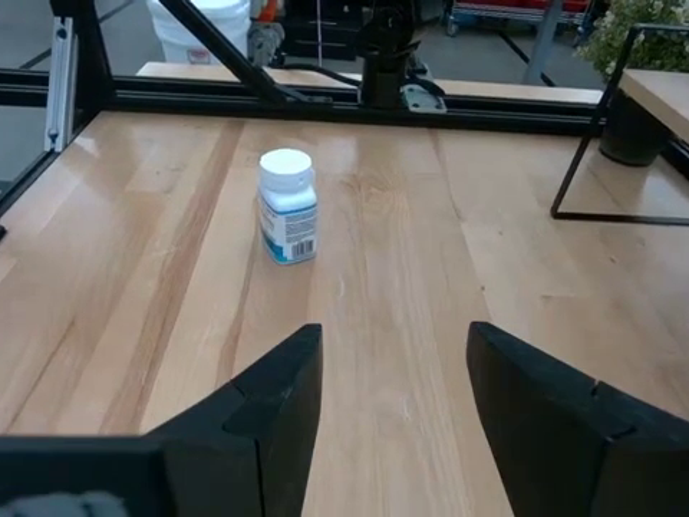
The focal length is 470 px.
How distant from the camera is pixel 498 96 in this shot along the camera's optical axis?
2.134ft

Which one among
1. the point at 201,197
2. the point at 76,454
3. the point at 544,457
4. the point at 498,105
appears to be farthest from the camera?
the point at 498,105

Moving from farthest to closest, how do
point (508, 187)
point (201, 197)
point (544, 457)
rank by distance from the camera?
point (508, 187), point (201, 197), point (544, 457)

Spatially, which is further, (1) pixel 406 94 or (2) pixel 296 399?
(1) pixel 406 94

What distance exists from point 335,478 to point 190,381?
112mm

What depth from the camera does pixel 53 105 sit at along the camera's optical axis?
514mm

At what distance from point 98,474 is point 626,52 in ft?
1.471

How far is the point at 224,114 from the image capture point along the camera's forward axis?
0.593 m

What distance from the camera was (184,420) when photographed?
0.204 ft

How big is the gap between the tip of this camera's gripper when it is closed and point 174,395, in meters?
0.226

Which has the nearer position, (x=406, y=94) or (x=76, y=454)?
(x=76, y=454)

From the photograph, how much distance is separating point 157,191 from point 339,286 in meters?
0.220

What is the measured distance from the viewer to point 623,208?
486 millimetres

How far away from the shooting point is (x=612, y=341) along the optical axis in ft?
1.131

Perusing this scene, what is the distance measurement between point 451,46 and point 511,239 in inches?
137.86

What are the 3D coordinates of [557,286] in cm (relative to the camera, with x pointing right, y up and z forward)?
(17.9, -2.4, 38.8)

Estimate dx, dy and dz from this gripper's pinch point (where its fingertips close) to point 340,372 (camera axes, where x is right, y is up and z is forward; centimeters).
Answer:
(-1.4, -5.7, 20.1)

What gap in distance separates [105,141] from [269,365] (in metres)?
0.540

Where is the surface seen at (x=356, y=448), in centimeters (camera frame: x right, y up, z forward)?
(0.7, -11.1, 27.0)

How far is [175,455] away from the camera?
0.038m

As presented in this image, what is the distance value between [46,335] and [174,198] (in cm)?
17.7

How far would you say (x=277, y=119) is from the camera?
0.600 meters

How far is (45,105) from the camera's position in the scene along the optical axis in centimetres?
58.4

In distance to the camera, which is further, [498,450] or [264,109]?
[264,109]

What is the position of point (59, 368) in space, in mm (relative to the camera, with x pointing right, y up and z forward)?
(-184, -71, 299)

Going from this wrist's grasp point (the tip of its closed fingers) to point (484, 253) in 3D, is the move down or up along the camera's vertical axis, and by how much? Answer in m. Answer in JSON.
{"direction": "up", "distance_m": 0.024}

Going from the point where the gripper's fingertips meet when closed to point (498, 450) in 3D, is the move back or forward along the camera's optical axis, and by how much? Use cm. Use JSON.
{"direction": "back", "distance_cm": 2.1}
